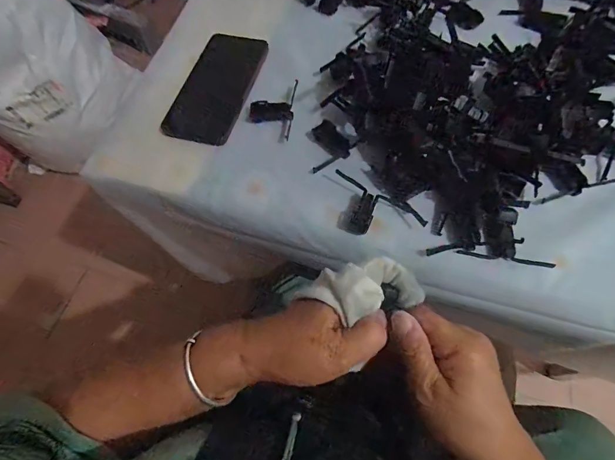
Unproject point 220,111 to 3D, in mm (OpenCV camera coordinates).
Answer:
(-100, -136, 428)

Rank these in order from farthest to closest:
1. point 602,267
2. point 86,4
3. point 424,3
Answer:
point 86,4
point 424,3
point 602,267

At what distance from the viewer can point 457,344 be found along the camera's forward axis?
0.24 m

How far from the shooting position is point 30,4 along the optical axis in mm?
780

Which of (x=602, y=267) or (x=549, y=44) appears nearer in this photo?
(x=602, y=267)

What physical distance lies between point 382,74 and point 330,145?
0.300ft

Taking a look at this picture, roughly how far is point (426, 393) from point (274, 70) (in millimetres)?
397

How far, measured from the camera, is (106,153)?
402mm

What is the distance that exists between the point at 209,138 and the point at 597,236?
1.330 feet

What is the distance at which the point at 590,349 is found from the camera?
0.36m

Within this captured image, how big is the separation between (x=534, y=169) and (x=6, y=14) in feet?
3.11

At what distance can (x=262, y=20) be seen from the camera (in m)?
0.49

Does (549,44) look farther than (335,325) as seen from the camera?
Yes

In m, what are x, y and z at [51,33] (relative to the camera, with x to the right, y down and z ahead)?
(-0.542, -0.415, 0.796)

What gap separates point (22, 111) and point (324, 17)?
69.4cm

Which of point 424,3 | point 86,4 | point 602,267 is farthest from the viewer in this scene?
point 86,4

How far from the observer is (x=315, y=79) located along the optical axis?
45.0 cm

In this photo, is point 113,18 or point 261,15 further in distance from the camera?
point 113,18

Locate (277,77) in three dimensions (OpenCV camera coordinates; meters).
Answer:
(-0.036, -0.185, 0.454)

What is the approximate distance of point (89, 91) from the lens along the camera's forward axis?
89.8cm

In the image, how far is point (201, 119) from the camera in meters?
0.42

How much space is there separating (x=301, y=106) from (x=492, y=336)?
0.35 meters

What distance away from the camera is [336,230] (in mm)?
366
